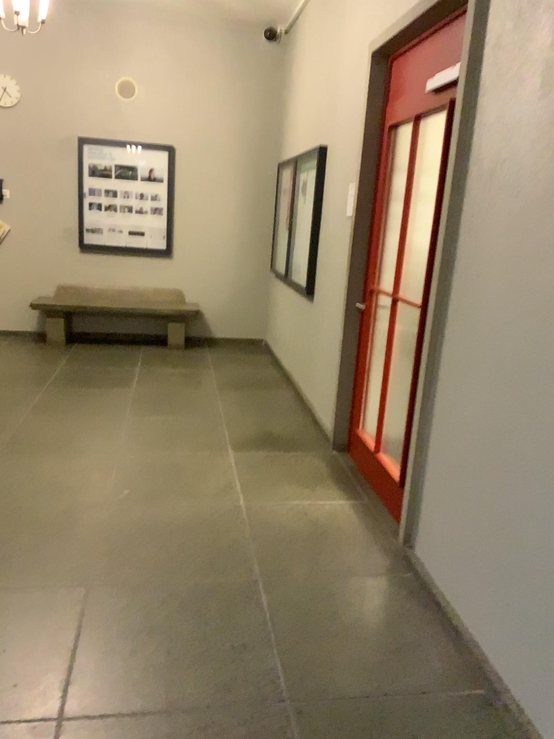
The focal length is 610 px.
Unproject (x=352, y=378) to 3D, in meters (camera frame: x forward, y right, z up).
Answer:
(3.93, 0.49, -0.11)

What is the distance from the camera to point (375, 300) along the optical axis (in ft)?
11.8

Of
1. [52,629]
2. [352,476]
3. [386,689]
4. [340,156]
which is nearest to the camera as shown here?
[386,689]

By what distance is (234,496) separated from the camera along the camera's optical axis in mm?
3299

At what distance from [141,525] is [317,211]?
2.86 metres

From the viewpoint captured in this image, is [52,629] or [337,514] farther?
[337,514]

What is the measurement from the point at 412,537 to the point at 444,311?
1045 mm

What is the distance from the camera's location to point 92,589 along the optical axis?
7.87ft

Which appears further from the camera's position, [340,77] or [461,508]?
[340,77]

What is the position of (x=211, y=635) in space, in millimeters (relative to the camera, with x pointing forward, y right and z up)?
(2197, -234, -982)

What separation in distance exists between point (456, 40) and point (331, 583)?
238 centimetres

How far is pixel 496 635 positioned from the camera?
2037mm

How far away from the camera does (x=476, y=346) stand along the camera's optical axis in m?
2.26

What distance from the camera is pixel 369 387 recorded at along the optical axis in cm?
368

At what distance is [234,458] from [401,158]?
2.00 meters

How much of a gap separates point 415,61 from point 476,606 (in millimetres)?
2591

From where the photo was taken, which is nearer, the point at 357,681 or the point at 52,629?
the point at 357,681

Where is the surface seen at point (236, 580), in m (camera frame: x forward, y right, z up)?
(2.54, -0.16, -0.91)

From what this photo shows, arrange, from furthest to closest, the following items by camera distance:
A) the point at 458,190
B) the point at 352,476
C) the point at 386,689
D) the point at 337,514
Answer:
1. the point at 352,476
2. the point at 337,514
3. the point at 458,190
4. the point at 386,689

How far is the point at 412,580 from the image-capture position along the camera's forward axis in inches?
103

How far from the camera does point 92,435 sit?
3961mm

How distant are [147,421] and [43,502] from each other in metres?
1.28

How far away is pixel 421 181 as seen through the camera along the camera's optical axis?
305 cm
